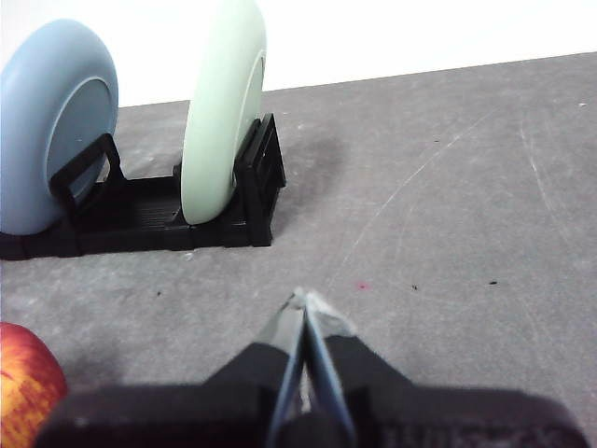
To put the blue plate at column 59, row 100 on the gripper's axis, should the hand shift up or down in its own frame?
up
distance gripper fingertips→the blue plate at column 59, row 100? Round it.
roughly 0.30 meters
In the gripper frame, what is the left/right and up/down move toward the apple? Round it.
left: 0.14 meters, down: 0.08 meters
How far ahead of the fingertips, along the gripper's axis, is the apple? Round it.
roughly 0.06 meters
